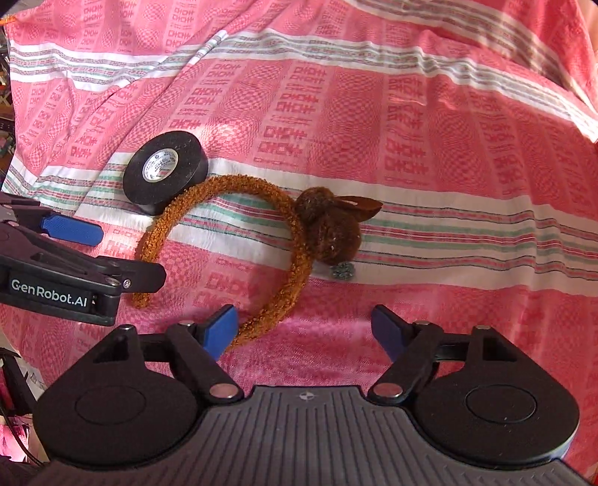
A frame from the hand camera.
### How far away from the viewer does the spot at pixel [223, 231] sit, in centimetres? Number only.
20.3

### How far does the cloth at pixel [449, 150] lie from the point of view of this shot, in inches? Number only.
8.7

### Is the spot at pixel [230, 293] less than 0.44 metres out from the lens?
yep

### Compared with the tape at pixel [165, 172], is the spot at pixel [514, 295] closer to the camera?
yep

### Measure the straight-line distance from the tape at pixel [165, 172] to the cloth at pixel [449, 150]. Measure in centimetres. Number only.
25.1

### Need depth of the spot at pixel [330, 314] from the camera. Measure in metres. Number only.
0.171

